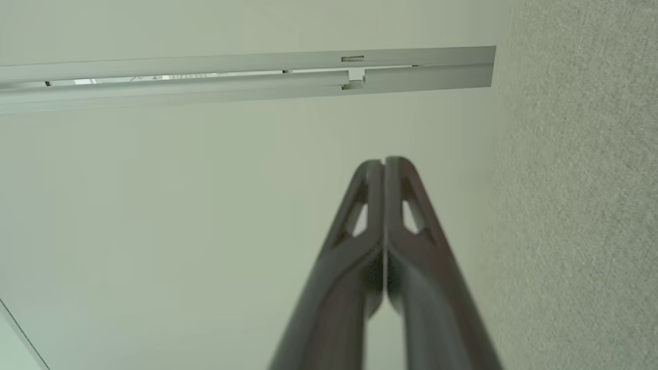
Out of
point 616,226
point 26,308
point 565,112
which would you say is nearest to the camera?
point 616,226

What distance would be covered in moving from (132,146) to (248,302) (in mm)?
440

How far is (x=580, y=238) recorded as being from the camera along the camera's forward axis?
24.6 centimetres

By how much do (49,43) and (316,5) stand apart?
1.315 feet

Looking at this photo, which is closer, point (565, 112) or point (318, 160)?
point (565, 112)

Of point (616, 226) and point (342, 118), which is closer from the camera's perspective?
point (616, 226)

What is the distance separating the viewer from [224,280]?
1.05m

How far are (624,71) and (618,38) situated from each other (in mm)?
16

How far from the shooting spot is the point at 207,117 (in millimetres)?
805

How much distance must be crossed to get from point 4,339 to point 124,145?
593mm

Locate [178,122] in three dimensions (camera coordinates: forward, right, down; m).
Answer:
(0.810, -0.249, -0.104)

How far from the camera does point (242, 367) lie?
4.144ft

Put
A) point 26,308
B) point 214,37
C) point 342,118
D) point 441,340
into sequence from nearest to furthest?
point 441,340, point 214,37, point 342,118, point 26,308

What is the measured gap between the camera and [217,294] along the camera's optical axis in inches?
42.49

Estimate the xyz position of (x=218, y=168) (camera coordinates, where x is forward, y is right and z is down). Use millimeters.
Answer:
(870, -195, -30)

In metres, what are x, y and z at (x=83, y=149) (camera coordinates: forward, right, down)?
(0.834, -0.412, -0.060)

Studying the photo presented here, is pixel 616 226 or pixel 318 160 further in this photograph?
pixel 318 160

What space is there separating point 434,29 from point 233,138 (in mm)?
379

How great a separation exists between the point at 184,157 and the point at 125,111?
12.1 centimetres

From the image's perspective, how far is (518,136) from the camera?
33.0 centimetres

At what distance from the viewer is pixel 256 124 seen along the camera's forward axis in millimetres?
811

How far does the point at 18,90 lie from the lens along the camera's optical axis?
739 millimetres

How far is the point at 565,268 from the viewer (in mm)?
266
